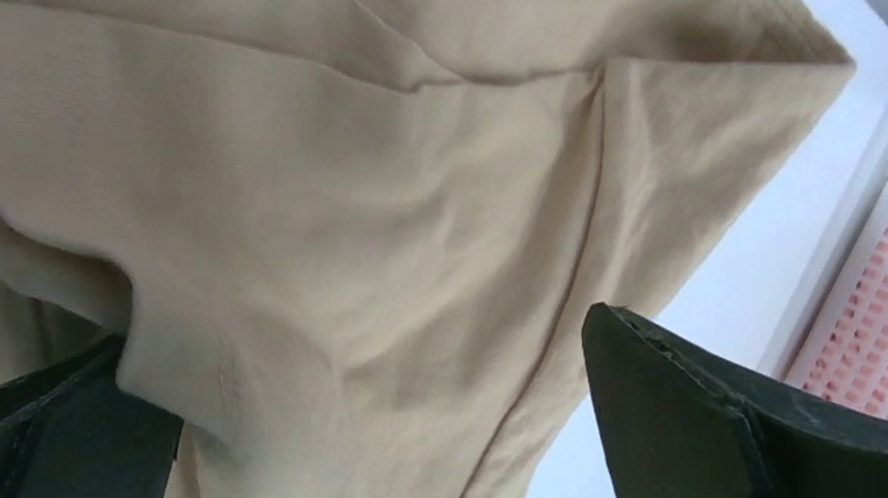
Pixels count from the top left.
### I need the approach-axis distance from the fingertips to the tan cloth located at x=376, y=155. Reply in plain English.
Projected onto the approach axis, the distance from the fingertips to the tan cloth located at x=376, y=155 comes to 0.035 m.

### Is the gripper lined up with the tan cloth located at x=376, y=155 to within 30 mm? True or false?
true

